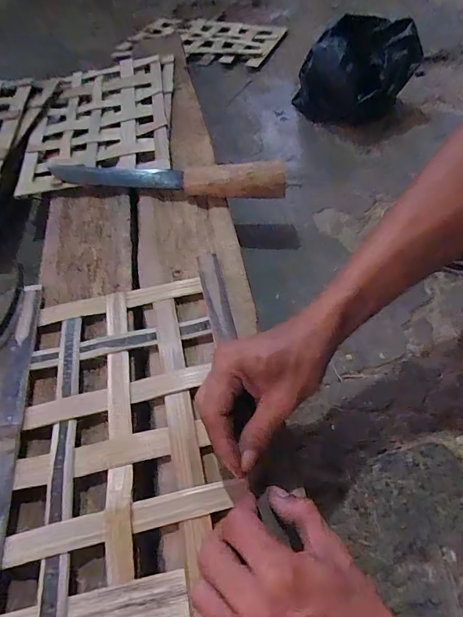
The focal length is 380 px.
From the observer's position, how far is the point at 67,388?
13.88 inches

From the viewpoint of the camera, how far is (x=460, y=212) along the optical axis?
0.282 m

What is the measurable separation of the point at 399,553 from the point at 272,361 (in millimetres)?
201

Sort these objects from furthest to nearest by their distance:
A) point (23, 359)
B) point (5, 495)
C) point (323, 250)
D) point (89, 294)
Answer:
point (323, 250) → point (89, 294) → point (23, 359) → point (5, 495)

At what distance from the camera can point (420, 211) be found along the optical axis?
0.287 meters

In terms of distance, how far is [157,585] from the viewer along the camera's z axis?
265 millimetres

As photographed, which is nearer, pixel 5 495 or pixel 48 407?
pixel 5 495

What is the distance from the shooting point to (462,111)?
70.1 cm

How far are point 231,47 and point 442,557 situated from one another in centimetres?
102.6

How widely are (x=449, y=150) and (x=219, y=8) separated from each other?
1211mm

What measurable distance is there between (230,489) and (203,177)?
366 mm

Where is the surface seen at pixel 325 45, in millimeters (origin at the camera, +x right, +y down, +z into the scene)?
(154, -429, 623)

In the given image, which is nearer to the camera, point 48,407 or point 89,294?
point 48,407

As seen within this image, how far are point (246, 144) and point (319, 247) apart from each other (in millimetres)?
256

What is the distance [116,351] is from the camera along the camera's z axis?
375mm

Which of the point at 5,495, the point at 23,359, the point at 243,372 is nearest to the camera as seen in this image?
the point at 243,372

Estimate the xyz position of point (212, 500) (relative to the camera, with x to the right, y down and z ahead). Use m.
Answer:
(-0.015, 0.145, 0.289)

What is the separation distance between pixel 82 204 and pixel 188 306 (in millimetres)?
235

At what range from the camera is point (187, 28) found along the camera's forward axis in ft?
3.225

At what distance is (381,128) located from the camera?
679 millimetres

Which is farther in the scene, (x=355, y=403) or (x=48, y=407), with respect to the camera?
(x=355, y=403)

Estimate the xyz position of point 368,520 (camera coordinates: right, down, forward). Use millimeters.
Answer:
(118, 183, 329)

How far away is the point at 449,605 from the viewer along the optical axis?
29.3cm
